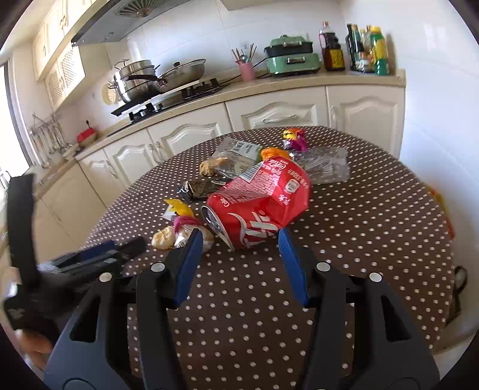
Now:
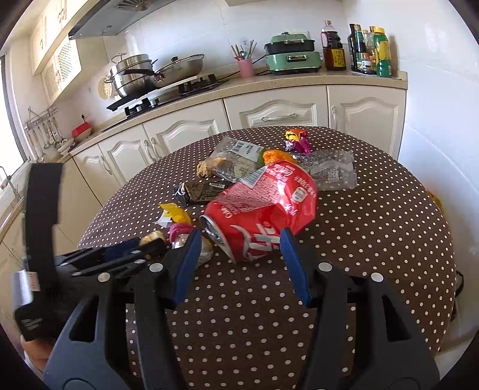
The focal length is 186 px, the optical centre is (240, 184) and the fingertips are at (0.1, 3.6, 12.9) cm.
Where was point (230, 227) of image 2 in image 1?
[228, 215]
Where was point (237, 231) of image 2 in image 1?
[235, 218]
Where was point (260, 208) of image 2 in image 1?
[256, 199]
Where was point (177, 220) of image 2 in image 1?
[181, 213]
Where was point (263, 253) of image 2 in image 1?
[259, 239]
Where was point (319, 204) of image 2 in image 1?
[314, 197]
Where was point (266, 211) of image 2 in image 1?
[262, 202]
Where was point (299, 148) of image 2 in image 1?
[296, 147]
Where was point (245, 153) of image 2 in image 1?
[245, 152]
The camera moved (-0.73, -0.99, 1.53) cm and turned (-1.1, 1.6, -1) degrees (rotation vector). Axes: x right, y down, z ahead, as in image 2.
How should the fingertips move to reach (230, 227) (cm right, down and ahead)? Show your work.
Same point in image 1: (228, 215)
Lens distortion: small
Without the rotation = (228, 215) rotated by (1.1, -1.6, 1) degrees = (222, 211)
Disparity in y = 211 − 227 = -16 px
Pixels from centre = 211 − 184 = 27 px
Depth = (focal length × move down − pixels from centre × move ahead) ÷ disparity = (186 × (-0.99) − 27 × 1.53) ÷ (-16) = (-184.14 − 41.31) ÷ (-16) = -225.45 ÷ (-16) = 14.1 cm
Right of the camera = (x − centre x) × depth ÷ focal length = (230 − 240) × 14.1 ÷ 186 = -0.8 cm
Down from the camera = (y − centre y) × depth ÷ focal length = (227 − 184) × 14.1 ÷ 186 = 3.3 cm
From the fingertips = (right, down, depth) − fingertips = (-0.8, 3.3, 14.1) − (0.1, 3.6, 12.9) = (-0.9, -0.3, 1.2) cm
Would closing now pinch that exact spot? maybe
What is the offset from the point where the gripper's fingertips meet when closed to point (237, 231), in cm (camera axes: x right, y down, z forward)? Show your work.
Same point in image 1: (235, 218)
Lens distortion: small
Without the rotation = (235, 218) rotated by (1.1, -1.6, 1) degrees = (229, 214)
Disparity in y = 214 − 231 = -17 px
Pixels from centre = 214 − 184 = 30 px
Depth = (focal length × move down − pixels from centre × move ahead) ÷ disparity = (186 × (-0.99) − 30 × 1.53) ÷ (-17) = (-184.14 − 45.9) ÷ (-17) = -230.04 ÷ (-17) = 13.5 cm
Right of the camera = (x − centre x) × depth ÷ focal length = (237 − 240) × 13.5 ÷ 186 = -0.2 cm
Down from the camera = (y − centre y) × depth ÷ focal length = (231 − 184) × 13.5 ÷ 186 = 3.4 cm
From the fingertips = (right, down, depth) − fingertips = (-0.2, 3.4, 13.5) − (0.1, 3.6, 12.9) = (-0.3, -0.2, 0.6) cm
Would closing now pinch that exact spot? maybe
